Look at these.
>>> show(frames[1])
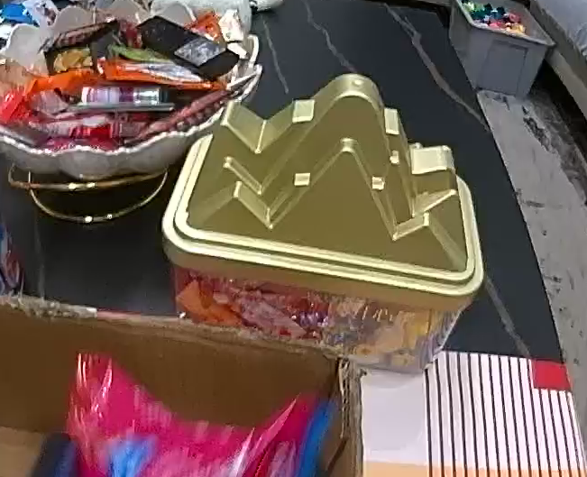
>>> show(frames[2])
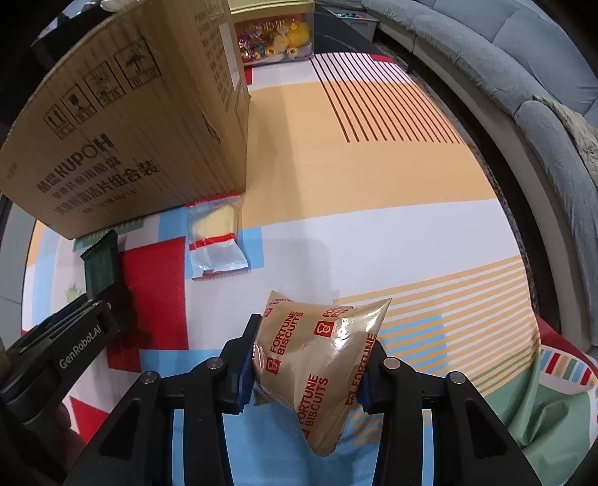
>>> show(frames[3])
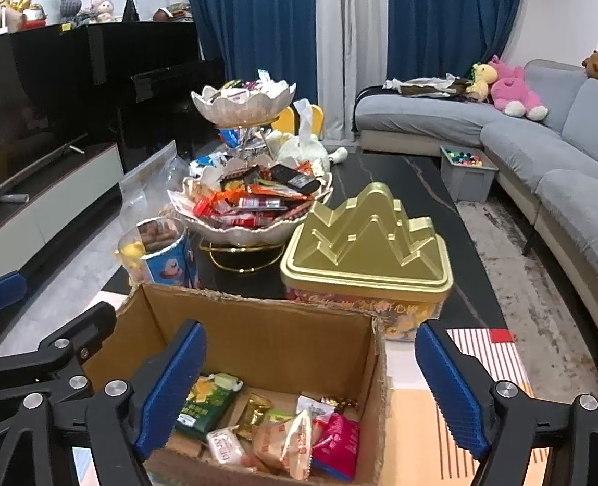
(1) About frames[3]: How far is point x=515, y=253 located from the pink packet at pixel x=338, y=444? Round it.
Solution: ~129 cm
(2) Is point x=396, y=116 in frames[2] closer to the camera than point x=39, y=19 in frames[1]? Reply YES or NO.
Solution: YES
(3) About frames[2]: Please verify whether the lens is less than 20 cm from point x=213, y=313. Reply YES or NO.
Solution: YES
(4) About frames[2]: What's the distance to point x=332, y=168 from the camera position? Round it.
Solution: ~18 cm
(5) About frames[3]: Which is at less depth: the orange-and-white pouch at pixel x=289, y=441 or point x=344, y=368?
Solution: The orange-and-white pouch at pixel x=289, y=441
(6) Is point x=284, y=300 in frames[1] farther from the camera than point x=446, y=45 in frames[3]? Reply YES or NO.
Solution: NO
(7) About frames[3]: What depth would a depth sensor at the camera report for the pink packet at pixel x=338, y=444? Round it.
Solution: ~25 cm
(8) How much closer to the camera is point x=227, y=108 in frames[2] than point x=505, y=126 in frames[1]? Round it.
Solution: 136 cm
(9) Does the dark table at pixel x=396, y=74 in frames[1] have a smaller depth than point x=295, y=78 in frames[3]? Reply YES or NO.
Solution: YES
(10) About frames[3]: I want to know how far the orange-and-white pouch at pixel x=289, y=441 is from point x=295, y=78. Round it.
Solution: ~256 cm
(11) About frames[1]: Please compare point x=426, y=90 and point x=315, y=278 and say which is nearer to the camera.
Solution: Point x=315, y=278
